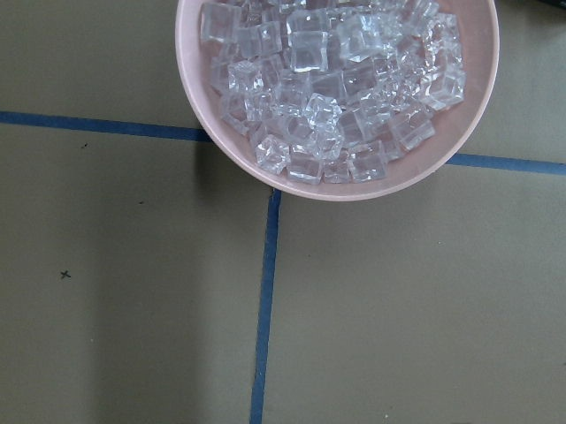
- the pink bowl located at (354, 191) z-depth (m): 0.267
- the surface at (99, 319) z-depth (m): 0.339
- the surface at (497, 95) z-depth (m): 0.355
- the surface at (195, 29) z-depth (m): 0.264
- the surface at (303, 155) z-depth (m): 0.288
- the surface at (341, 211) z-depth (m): 0.349
